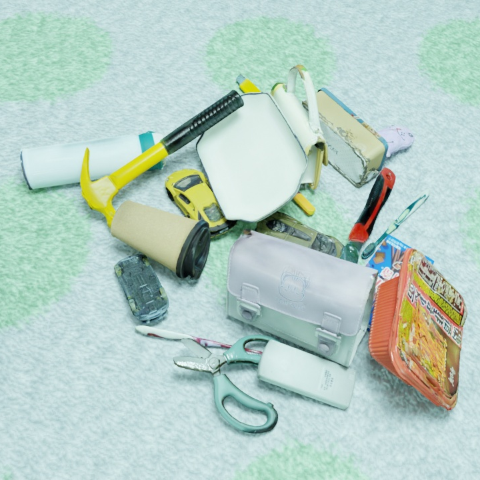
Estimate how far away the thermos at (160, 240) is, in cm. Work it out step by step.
Opposite edges: (110, 227), (208, 254)
Physical size across the view ≈ 15.1 cm
Size in pixels = √((208 − 110)² + (254 − 227)²) = 102 px
Focal length ≈ 610 px
Depth = focal length × physical size ÷ size in pixels = 610 × 15.1 ÷ 102 = 90.3 cm
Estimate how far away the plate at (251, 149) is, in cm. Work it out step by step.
Opposite edges: (224, 118), (278, 209)
Physical size across the view ≈ 17.1 cm
Size in pixels = √((278 − 224)² + (209 − 118)²) = 106 px
Depth = focal length × physical size ÷ size in pixels = 610 × 17.1 ÷ 106 = 98.4 cm
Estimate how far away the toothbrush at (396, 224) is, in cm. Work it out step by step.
Opposite edges: (424, 194), (361, 260)
Physical size across the view ≈ 15.1 cm
Size in pixels = √((424 − 361)² + (260 − 194)²) = 91 px
Depth = focal length × physical size ÷ size in pixels = 610 × 15.1 ÷ 91 = 101.2 cm
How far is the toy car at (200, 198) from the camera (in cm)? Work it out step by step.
Opposite edges: (176, 171), (219, 235)
Physical size across the view ≈ 12.6 cm
Size in pixels = √((219 − 176)² + (235 − 171)²) = 77 px
Depth = focal length × physical size ÷ size in pixels = 610 × 12.6 ÷ 77 = 99.8 cm
